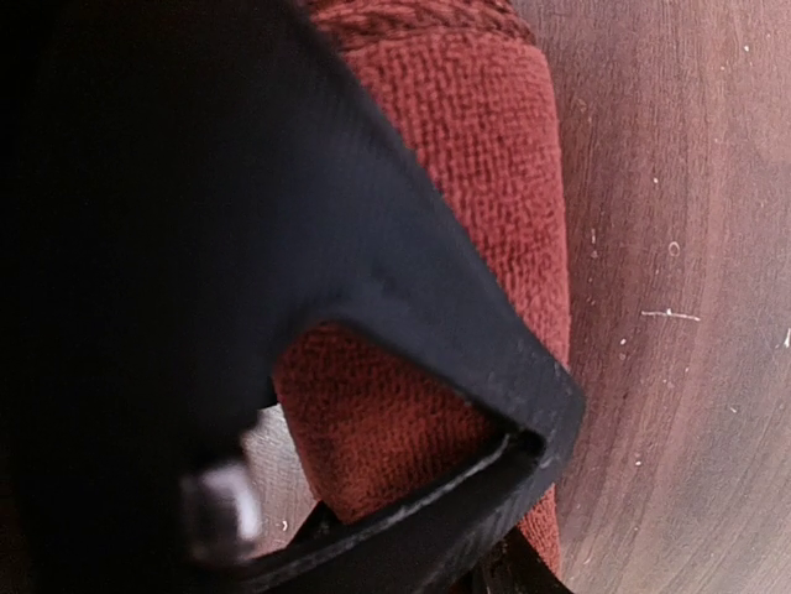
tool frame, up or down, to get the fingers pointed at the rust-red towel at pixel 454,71 up
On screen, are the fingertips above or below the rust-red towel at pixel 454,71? below
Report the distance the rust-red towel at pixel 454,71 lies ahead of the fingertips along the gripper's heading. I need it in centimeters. 1.1
